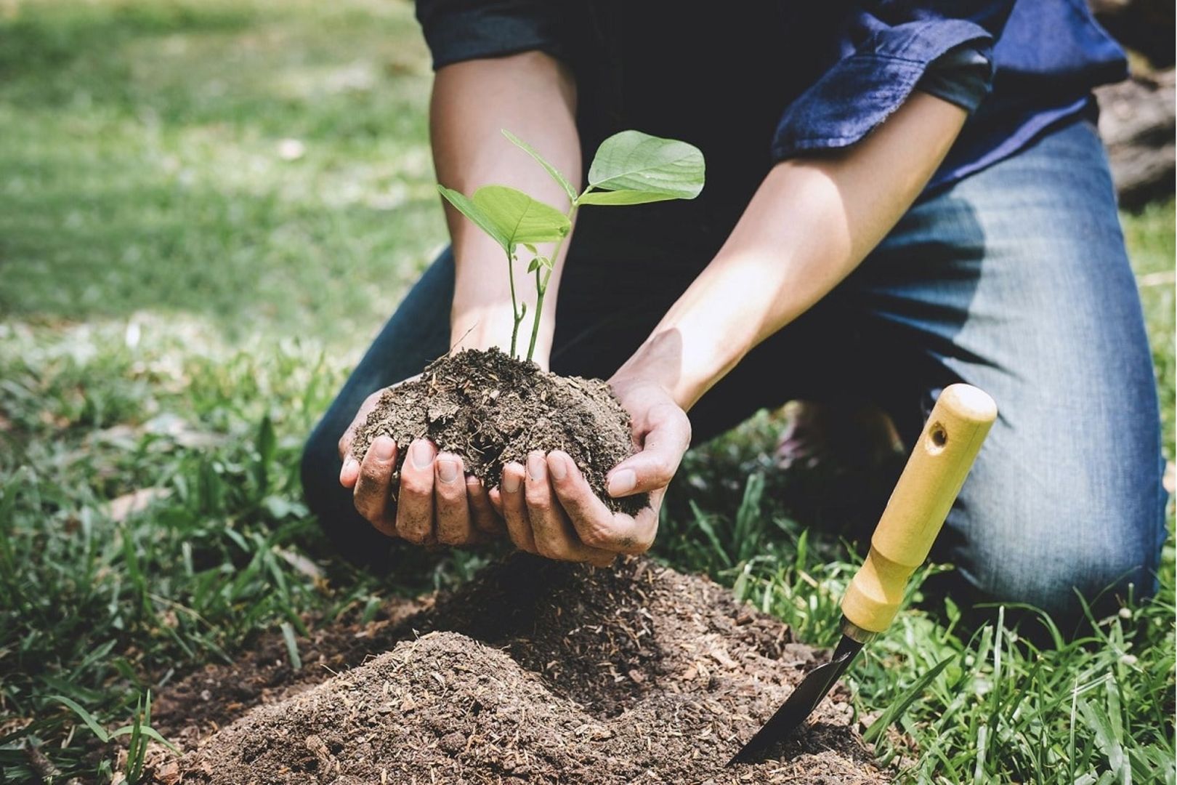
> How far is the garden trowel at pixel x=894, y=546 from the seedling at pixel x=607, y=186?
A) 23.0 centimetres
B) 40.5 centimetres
A
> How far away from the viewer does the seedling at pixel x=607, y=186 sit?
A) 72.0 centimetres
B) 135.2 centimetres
A
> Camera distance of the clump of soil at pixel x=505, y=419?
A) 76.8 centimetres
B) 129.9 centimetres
A
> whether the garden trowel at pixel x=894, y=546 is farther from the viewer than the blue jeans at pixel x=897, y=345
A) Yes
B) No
B
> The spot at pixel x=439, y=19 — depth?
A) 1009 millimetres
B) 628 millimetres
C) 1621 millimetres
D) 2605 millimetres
A
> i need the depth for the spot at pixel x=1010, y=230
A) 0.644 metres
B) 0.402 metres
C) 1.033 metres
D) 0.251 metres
C
